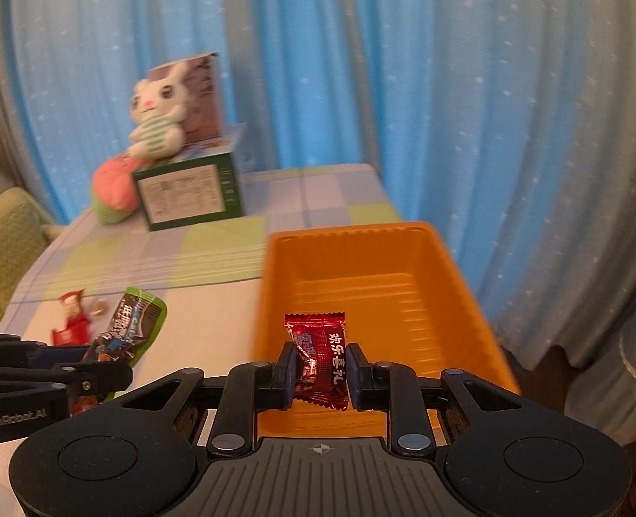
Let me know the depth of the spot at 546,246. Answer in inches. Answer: About 32.2 in.
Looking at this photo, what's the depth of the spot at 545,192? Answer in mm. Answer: About 728 mm.
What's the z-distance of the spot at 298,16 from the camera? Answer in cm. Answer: About 62.0 cm.
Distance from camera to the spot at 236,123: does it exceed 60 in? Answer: No.
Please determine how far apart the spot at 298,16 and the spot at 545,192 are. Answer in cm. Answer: About 81.5 cm.
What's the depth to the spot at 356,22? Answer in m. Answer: About 0.540 m.
